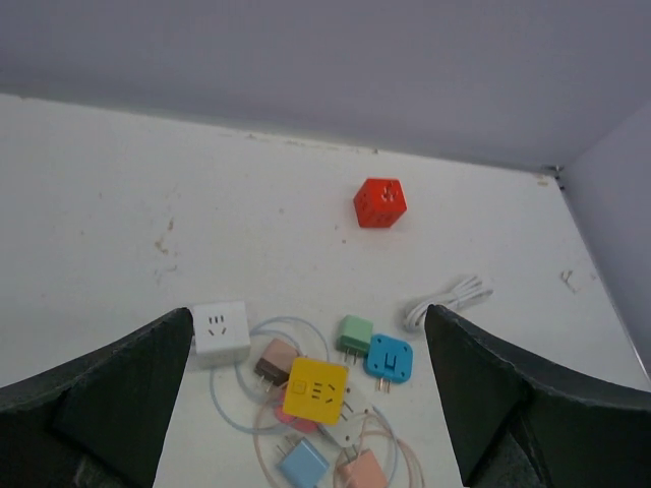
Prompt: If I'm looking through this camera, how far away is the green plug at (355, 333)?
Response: ~52.4 centimetres

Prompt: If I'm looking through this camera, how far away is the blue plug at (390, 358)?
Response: ~53.5 centimetres

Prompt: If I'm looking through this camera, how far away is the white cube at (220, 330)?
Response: ~43.8 centimetres

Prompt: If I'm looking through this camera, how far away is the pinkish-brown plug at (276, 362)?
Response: ~47.5 centimetres

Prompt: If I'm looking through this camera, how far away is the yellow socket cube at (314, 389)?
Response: ~41.0 centimetres

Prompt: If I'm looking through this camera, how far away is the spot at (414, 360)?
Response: ~56.2 centimetres

